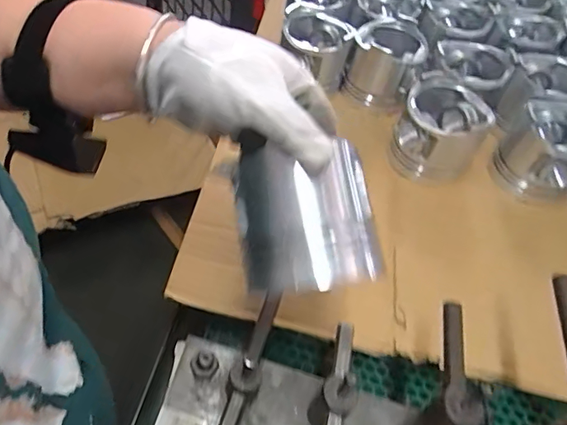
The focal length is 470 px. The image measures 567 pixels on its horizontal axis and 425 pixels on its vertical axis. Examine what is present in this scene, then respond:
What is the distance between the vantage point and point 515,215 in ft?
1.859

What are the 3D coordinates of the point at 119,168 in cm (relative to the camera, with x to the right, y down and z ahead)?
(-47.8, -12.9, 132.5)

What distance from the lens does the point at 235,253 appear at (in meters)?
0.436

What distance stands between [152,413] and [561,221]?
46.6 centimetres

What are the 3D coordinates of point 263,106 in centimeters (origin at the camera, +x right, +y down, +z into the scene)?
(-1.1, -5.6, 24.4)

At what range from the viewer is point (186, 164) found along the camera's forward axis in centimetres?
133.1

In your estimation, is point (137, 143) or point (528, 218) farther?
point (137, 143)

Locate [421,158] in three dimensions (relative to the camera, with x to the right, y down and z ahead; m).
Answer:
(0.143, -0.058, 0.516)

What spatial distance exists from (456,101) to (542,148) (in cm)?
9.5

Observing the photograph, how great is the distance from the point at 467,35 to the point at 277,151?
18.16 inches

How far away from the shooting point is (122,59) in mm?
279

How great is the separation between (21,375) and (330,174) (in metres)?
0.176

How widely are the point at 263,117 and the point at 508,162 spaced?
0.390 meters

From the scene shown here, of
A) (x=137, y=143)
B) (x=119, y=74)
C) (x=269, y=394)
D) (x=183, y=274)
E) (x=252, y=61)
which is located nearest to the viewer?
(x=252, y=61)

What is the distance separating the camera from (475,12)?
66.2 centimetres

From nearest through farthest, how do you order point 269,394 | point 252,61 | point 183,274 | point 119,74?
point 252,61 < point 119,74 < point 269,394 < point 183,274

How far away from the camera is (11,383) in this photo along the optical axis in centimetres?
17.6

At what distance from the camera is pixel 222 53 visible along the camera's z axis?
0.245 metres

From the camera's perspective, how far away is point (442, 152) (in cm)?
49.7

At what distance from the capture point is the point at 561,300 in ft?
1.106

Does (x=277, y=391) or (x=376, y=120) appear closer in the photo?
(x=277, y=391)

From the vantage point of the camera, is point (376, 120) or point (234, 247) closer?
point (234, 247)

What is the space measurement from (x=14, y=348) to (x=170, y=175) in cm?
119.8
